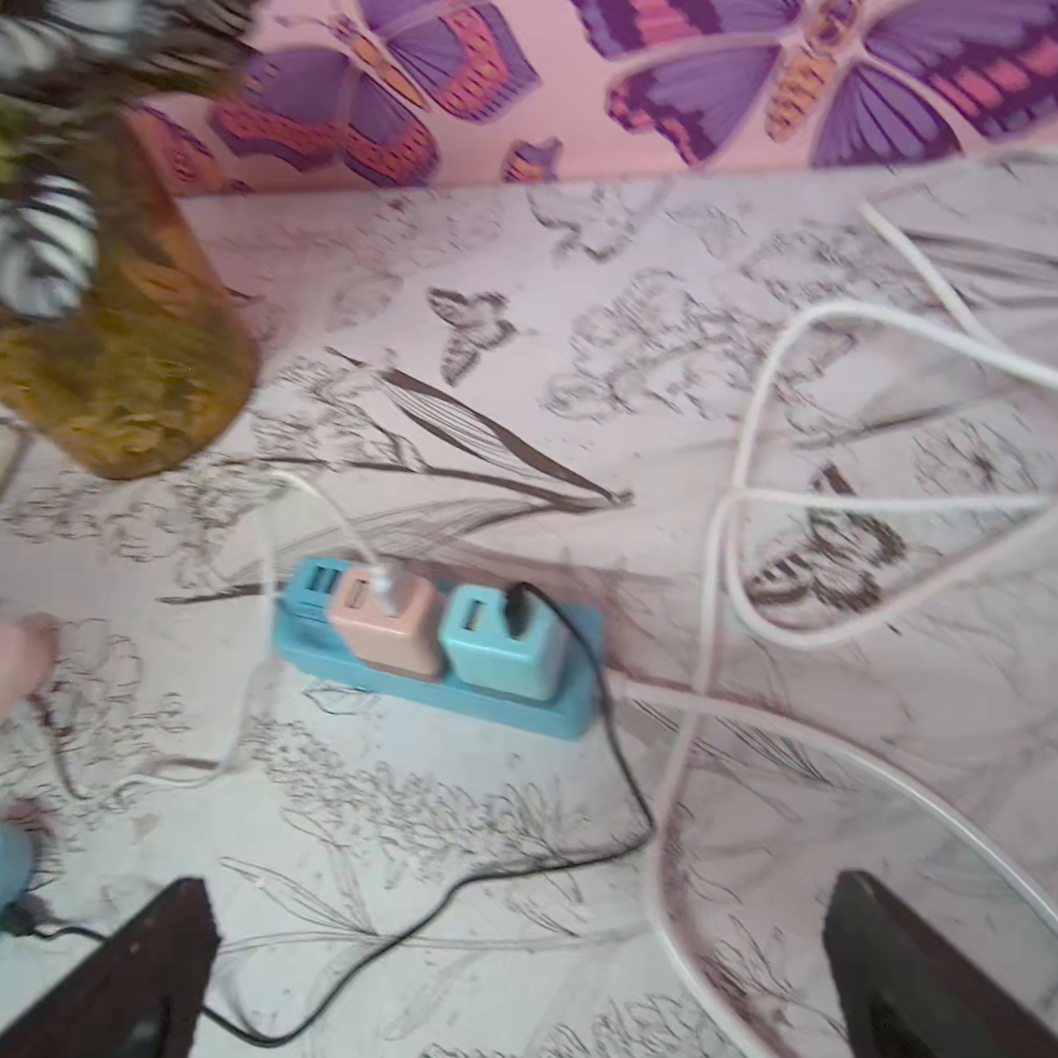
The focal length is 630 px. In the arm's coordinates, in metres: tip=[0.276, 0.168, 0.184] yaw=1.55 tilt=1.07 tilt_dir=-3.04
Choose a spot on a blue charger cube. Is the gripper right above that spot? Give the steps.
Blue charger cube: pixel (499, 639)
Going straight down, the gripper lands at: (617, 973)
Error right in the image: about -0.030 m
Error up in the image: about 0.093 m
Image right, in the arm's axes = (cos(yaw), sin(yaw)) = (cos(1.55), sin(1.55)) = (0.021, 1.000)
Image up, in the arm's axes = (-sin(yaw), cos(yaw)) = (-1.000, 0.021)
Move = error right * image right + error up * image up = -0.030 * (0.021, 1.000) + 0.093 * (-1.000, 0.021) = (-0.094, -0.028) m
Goal = tip + move = (0.276, 0.168) + (-0.094, -0.028) = (0.182, 0.140) m
Length of the move = sqrt((-0.094)^2 + (-0.028)^2) = 0.098 m
Lined up (within 0.02 m)? 0.098 >= 0.02, so no
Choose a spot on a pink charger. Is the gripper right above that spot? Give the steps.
Pink charger: pixel (389, 624)
Going straight down, the gripper lands at: (617, 973)
Error right in the image: about -0.073 m
Error up in the image: about 0.103 m
Image right, in the arm's axes = (cos(yaw), sin(yaw)) = (cos(1.55), sin(1.55)) = (0.021, 1.000)
Image up, in the arm's axes = (-sin(yaw), cos(yaw)) = (-1.000, 0.021)
Move = error right * image right + error up * image up = -0.073 * (0.021, 1.000) + 0.103 * (-1.000, 0.021) = (-0.105, -0.071) m
Goal = tip + move = (0.276, 0.168) + (-0.105, -0.071) = (0.171, 0.097) m
Length of the move = sqrt((-0.105)^2 + (-0.071)^2) = 0.127 m
Lined up (within 0.02 m)? 0.127 >= 0.02, so no
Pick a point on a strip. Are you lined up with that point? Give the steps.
Strip: pixel (316, 656)
Going straight down, the gripper lands at: (617, 973)
Error right in the image: about -0.128 m
Error up in the image: about 0.114 m
Image right, in the arm's axes = (cos(yaw), sin(yaw)) = (cos(1.55), sin(1.55)) = (0.021, 1.000)
Image up, in the arm's axes = (-sin(yaw), cos(yaw)) = (-1.000, 0.021)
Move = error right * image right + error up * image up = -0.128 * (0.021, 1.000) + 0.114 * (-1.000, 0.021) = (-0.117, -0.126) m
Goal = tip + move = (0.276, 0.168) + (-0.117, -0.126) = (0.159, 0.042) m
Length of the move = sqrt((-0.117)^2 + (-0.126)^2) = 0.172 m
Lined up (within 0.02 m)? 0.172 >= 0.02, so no
